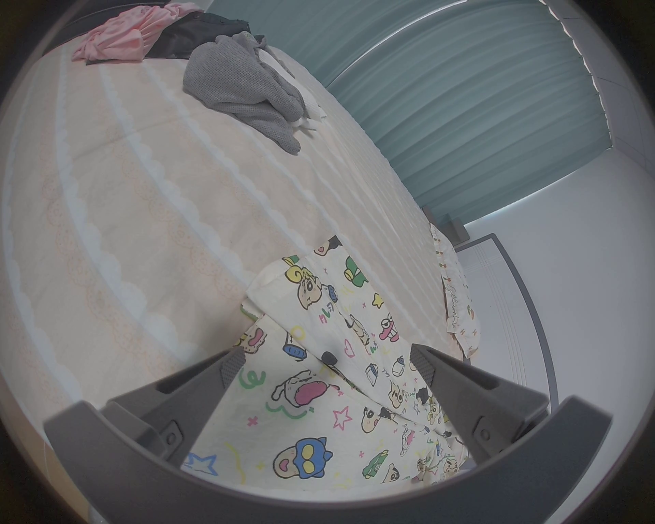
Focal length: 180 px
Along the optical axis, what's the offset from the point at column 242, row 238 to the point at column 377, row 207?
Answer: 12 in
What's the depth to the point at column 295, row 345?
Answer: 5 in
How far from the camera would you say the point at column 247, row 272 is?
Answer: 6 in
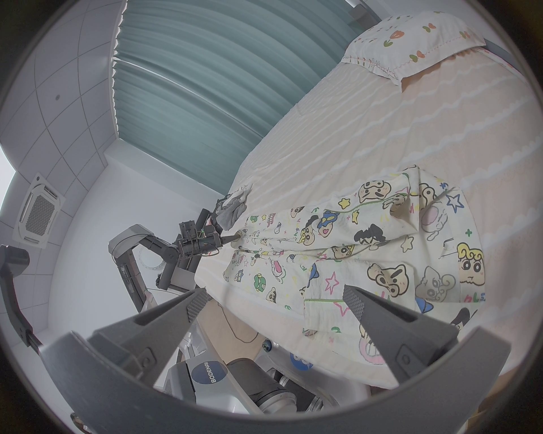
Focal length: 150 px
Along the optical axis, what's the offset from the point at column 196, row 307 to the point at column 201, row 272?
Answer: 36 in
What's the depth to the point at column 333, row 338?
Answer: 6 in
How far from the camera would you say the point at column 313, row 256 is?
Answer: 9 in
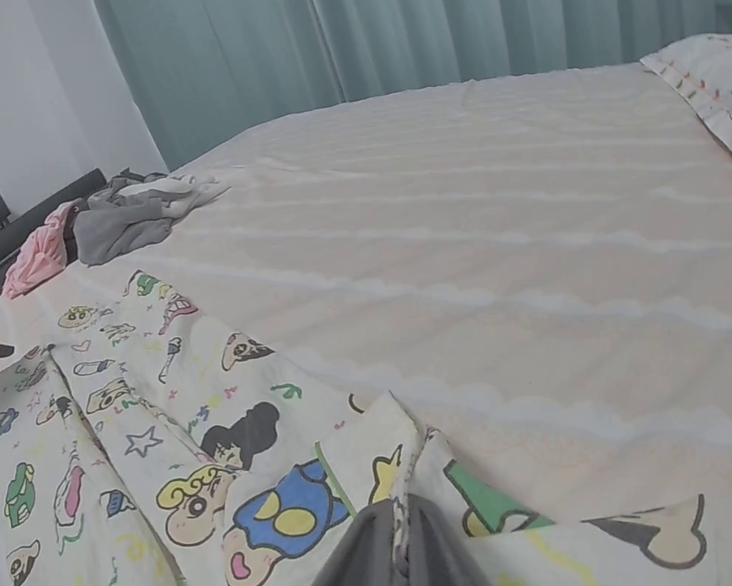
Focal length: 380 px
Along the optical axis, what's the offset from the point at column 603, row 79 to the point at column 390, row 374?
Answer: -19 in
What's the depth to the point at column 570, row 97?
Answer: 24 in
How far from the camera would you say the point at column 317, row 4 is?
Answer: 54 in
